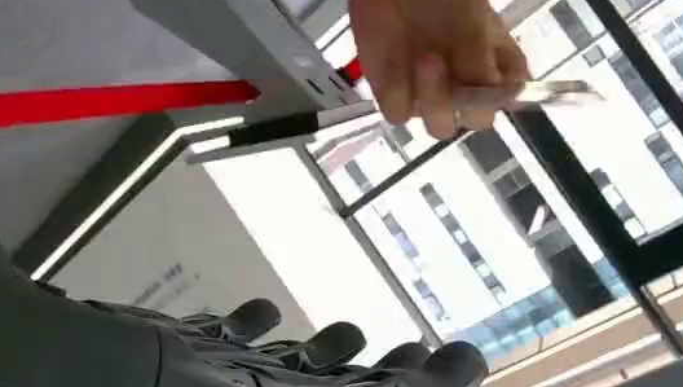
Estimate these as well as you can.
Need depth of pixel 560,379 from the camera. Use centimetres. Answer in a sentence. The distance between the lens and pixel 560,379 is 395.8cm.
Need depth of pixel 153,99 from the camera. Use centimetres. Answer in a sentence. The distance between the lens and pixel 153,99 is 104.4cm.
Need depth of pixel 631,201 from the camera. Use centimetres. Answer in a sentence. The distance between the lens and pixel 631,201 is 351.9cm.
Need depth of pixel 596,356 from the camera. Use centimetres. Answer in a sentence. The distance between the lens and pixel 596,356 is 388.6cm.
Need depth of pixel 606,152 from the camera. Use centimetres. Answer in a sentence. The distance between the lens and pixel 606,152 is 353.2cm.
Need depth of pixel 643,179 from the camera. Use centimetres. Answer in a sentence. The distance between the lens and pixel 643,179 is 348.6cm.
